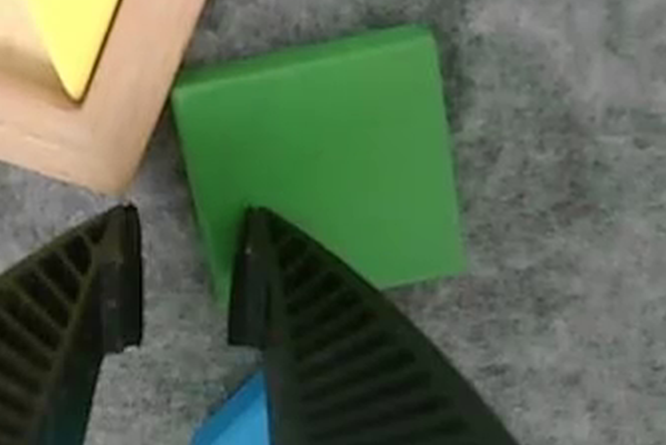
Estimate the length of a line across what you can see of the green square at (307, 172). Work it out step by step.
Actual span: about 3.6 cm
Opposite edges: (192, 196), (452, 144)
Span in the image = sqrt((452 - 192)^2 + (196 - 144)^2) = 265 px
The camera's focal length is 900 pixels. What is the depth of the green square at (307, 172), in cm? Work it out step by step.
Depth = focal length * actual span / span in the image = 900 * 3.6 / 265 = 12.2 cm
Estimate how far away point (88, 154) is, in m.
0.120
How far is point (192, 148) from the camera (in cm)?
12.1
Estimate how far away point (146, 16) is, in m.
0.116
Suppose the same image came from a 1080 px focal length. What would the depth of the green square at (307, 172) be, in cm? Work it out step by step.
Depth = focal length * actual span / span in the image = 1080 * 3.6 / 265 = 14.7 cm
